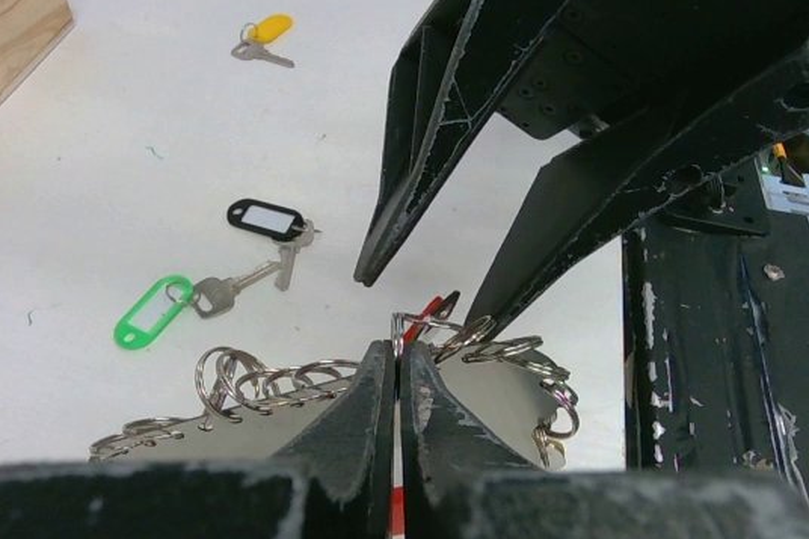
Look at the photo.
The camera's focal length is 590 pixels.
With the camera turning leftward, would whatever is at the centre of the current view leave the shot earlier or later than the yellow-tagged key located at 270,29? Format: JSON

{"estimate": "earlier"}

Suppose a sound pulse were emitted from the camera. Which would it hit later, the yellow-tagged key located at 270,29 or the green-tagged key located at 157,311? Format: JSON

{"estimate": "the yellow-tagged key"}

Do you agree or disagree: the gripper isn't to the left of the green-tagged key located at 157,311 in the wrist camera image. Format: JSON

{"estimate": "agree"}

Viewing this photo on a small screen that starts at the top and scrolls down, which of the yellow-tagged key located at 270,29 or the black-tagged key located at 266,218 comes into view last? Format: JSON

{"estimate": "the black-tagged key"}

